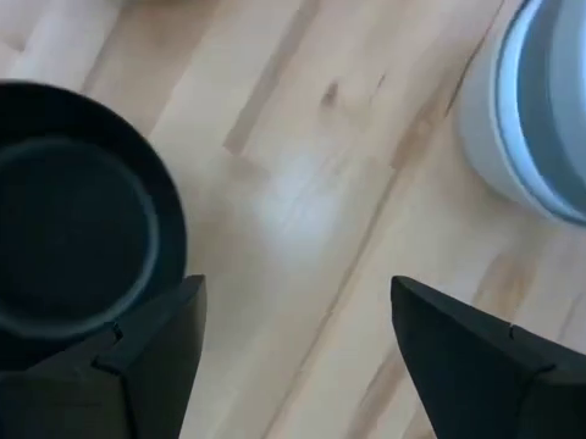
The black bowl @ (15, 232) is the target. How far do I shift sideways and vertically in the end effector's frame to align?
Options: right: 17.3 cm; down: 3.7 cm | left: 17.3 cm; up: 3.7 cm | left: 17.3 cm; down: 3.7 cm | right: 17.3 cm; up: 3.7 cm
left: 17.3 cm; down: 3.7 cm
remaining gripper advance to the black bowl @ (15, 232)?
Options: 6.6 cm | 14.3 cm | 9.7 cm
14.3 cm
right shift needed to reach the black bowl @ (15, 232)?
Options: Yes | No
No
